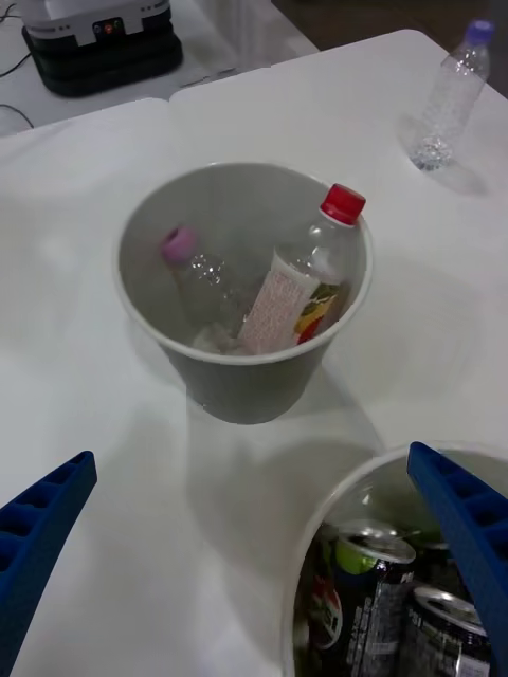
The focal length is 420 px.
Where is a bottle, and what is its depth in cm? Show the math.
Pixel: (460, 78)
Edge pixels: (434, 86), (473, 103)
Size in pixels = √((473 - 434)² + (103 - 86)²) = 43 px
Real size ≈ 6.1 cm
Distance = focal length · real size / size in pixels = 420 · 6.1 / 43 = 59.6 cm
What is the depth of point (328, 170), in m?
0.701
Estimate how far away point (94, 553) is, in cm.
42.6
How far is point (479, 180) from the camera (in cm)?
69.2
